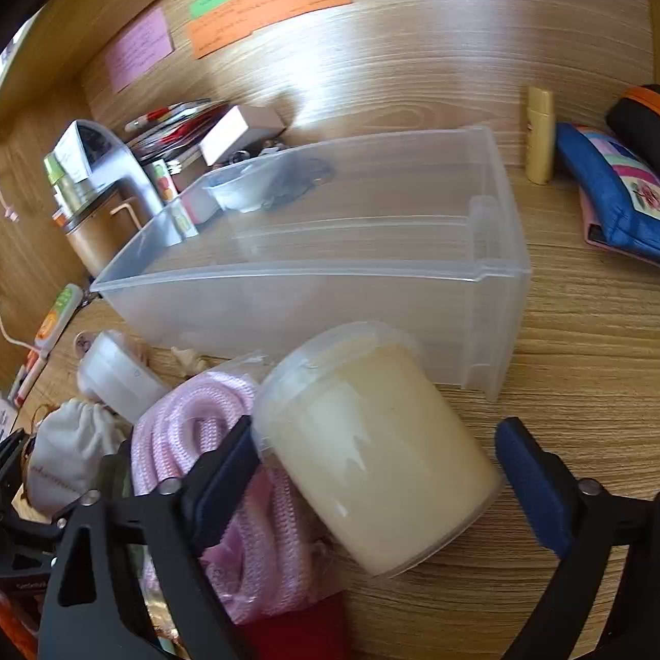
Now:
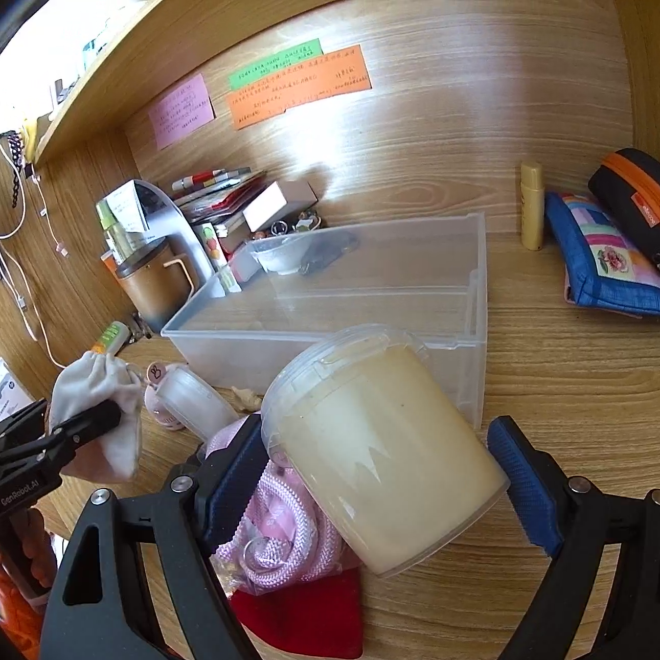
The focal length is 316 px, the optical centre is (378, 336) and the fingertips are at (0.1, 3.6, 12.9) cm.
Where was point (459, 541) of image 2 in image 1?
[464, 536]
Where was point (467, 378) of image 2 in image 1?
[478, 333]
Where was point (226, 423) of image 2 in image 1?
[159, 400]
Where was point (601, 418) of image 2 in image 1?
[643, 388]
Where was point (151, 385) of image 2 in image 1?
[78, 360]
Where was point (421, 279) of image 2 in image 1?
[410, 208]
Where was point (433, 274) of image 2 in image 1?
[426, 201]
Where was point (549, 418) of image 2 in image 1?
[583, 387]
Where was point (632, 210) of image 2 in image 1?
out of view
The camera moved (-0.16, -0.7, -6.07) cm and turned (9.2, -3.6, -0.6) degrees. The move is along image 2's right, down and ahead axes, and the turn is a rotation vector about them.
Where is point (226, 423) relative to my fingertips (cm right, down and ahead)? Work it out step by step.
Same point in image 1: (159, 400)
Lens distortion: too large to triangulate
Depth ≈ 19.8 cm
Right of the camera ≈ -10.7 cm
Down from the camera ≈ 6.1 cm
Offset = (right, down, depth) − fingertips = (-10.7, 6.1, 19.8) − (0.1, 3.6, 12.9) = (-10.8, 2.5, 6.9) cm
Between the fingers? no
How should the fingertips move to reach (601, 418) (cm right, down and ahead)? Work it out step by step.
Same point in image 1: (643, 388)
Lens distortion: too large to triangulate
Depth ≈ 16.8 cm
Right of the camera ≈ 15.0 cm
Down from the camera ≈ 5.5 cm
Offset = (right, down, depth) − fingertips = (15.0, 5.5, 16.8) − (0.1, 3.6, 12.9) = (14.9, 1.9, 3.9) cm
Between the fingers? no
